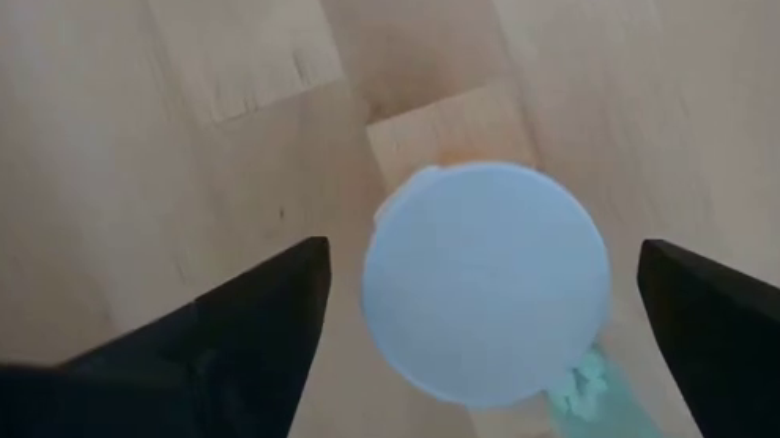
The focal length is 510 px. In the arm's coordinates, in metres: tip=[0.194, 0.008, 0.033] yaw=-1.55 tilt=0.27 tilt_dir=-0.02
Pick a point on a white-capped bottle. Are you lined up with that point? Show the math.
White-capped bottle: pixel (487, 300)
Going straight down, the gripper lands at: (487, 264)
Offset right in the picture ≈ -0.003 m
Offset up in the picture ≈ -0.001 m
Picture right, in the arm's axes = (cos(yaw), sin(yaw)) = (cos(-1.55), sin(-1.55)) = (0.021, -1.000)
Picture up, in the arm's axes = (-sin(yaw), cos(yaw)) = (1.000, 0.021)
Move = offset right * picture right + offset up * picture up = -0.003 * (0.021, -1.000) + (-0.001) * (1.000, 0.021) = (-0.001, 0.003) m
Goal = tip + move = (0.194, 0.008) + (-0.001, 0.003) = (0.193, 0.011) m
Length of the move = sqrt((-0.001)^2 + 0.003^2) = 0.003 m
Lined up (within 0.02 m)? 0.003 < 0.02, so yes
